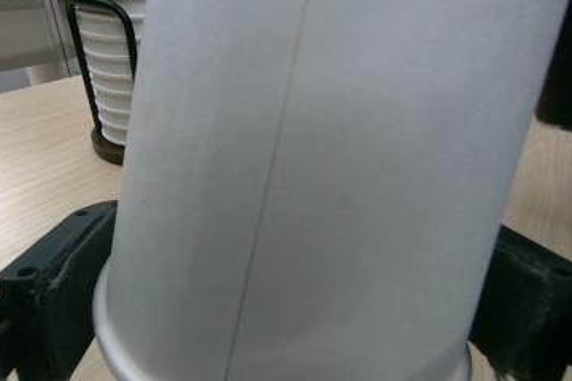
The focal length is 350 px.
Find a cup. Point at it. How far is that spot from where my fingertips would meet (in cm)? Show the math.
Where the fingertips would meet: at (270, 213), depth ≈ 11.4 cm
Cup: at (302, 183), depth ≈ 5.0 cm
Ahead = object depth - fingertip depth = 5.0 - 11.4 = -6.4 cm
Right of the fingertips ≈ -0.1 cm
Down from the fingertips ≈ -0.9 cm
Distance = √(ahead² + right² + down²) = √((-6.4)² + (-0.1)² + (-0.9)²) = 6.5 cm
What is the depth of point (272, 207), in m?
0.051
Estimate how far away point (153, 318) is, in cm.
6.0
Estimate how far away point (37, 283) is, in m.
0.062
